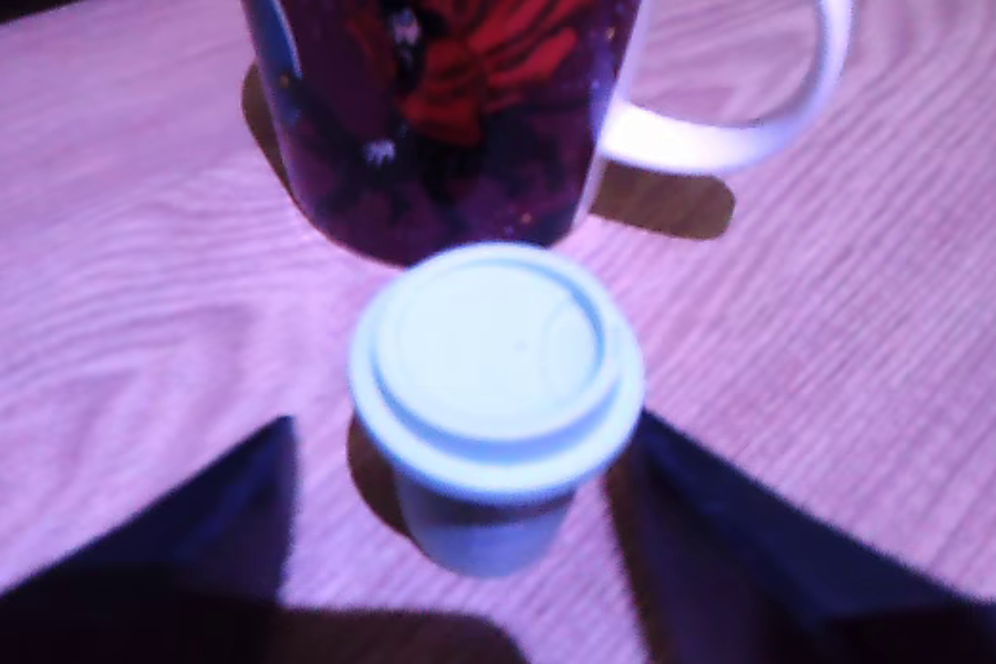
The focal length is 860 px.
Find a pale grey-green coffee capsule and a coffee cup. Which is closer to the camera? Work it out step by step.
Pale grey-green coffee capsule: at (495, 413), depth: about 9.7 cm
Coffee cup: at (456, 67), depth: about 13.1 cm
Compare the depths: 9.7 < 13.1
Answer: pale grey-green coffee capsule
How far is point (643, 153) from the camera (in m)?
0.161
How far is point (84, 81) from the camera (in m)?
0.215
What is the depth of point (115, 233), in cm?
17.8
